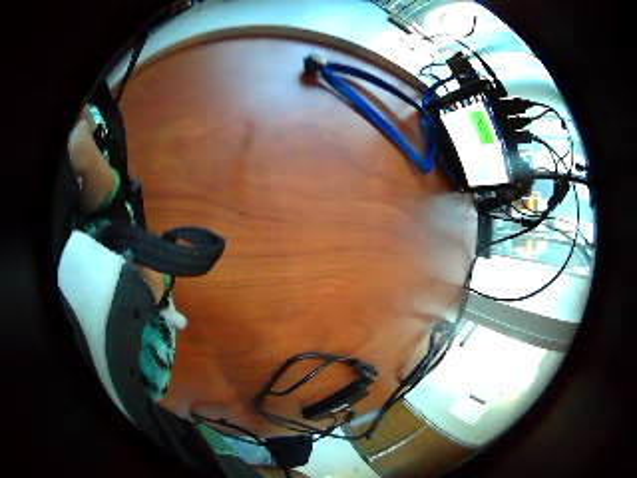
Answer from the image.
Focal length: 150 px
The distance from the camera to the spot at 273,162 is 102 millimetres.
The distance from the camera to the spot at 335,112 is 116 millimetres.
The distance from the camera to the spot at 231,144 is 89 millimetres.
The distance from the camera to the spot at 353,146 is 121 millimetres.
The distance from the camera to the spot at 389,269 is 139 millimetres.
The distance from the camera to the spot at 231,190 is 92 millimetres.
